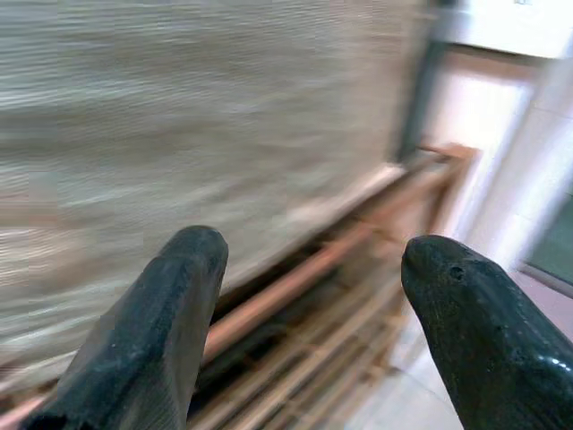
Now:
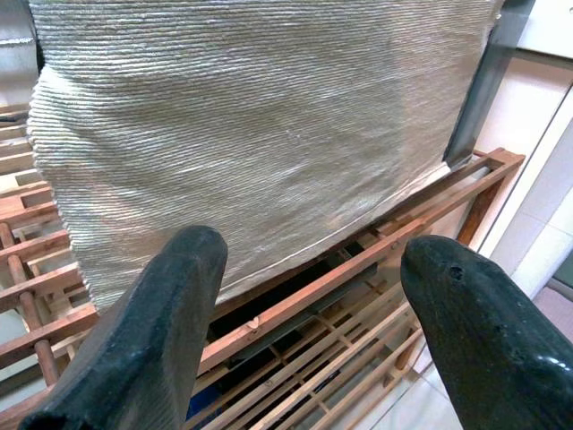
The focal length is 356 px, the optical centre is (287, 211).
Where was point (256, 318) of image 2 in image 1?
hidden
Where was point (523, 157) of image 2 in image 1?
[479, 150]
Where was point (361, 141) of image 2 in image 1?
[294, 150]
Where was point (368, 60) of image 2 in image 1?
[287, 69]
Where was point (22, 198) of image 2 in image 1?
out of view
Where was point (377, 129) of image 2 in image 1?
[310, 136]
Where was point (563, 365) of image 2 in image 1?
on the gripper
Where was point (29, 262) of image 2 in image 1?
out of view
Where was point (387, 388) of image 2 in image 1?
[369, 387]
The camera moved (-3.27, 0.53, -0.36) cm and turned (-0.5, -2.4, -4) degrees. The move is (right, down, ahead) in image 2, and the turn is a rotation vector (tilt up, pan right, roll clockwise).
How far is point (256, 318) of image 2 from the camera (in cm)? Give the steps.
Same point in image 1: hidden, so can't triangulate
Depth by eye: about 25.1 cm
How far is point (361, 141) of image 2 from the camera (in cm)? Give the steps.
Same point in image 1: (294, 150)
Lens distortion: small
Corrected for the turn = (294, 150) rotated by (0.5, 2.4, 4) degrees = (313, 148)
Parallax in x = 313 - 361 = -48 px
Pixels from centre = 313 - 287 = 26 px
Depth = (focal length * move right - pixels from centre * move ahead) / parallax = (356 * (-3.27) - 26 * (-0.36)) / (-48) = (-1164.12 - (-9.36)) / (-48) = -1154.76 / (-48) = 24.1 cm
